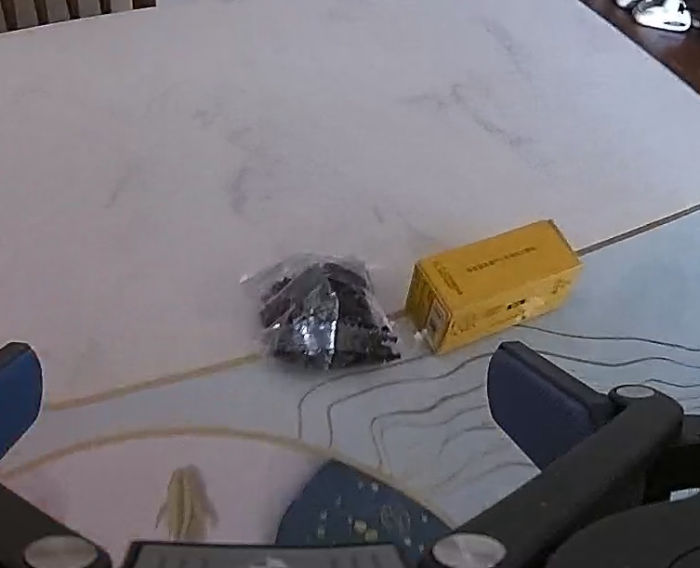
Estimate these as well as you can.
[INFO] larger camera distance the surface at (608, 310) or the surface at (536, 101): The surface at (536, 101)
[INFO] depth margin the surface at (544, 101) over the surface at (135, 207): 89mm
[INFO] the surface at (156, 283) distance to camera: 307mm
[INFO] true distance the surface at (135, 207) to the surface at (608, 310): 238mm
